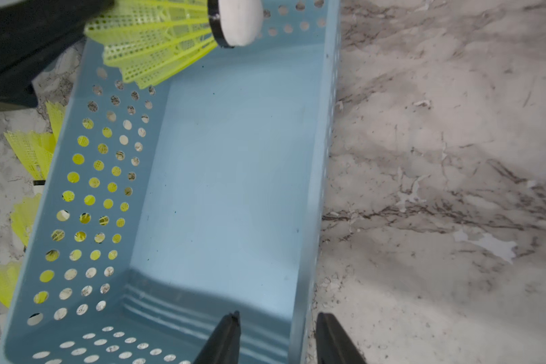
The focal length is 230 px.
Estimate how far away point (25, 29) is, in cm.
8.5
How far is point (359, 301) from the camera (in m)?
0.16
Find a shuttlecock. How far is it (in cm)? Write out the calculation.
Pixel: (156, 35)
Edge pixels: (103, 44), (248, 44)
Span in pixels = 248 - 103 = 145 px
Physical span ≈ 6.9 cm
Distance = focal length × physical span / span in pixels = 230 × 6.9 / 145 = 10.9 cm
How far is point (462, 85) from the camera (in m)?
0.17
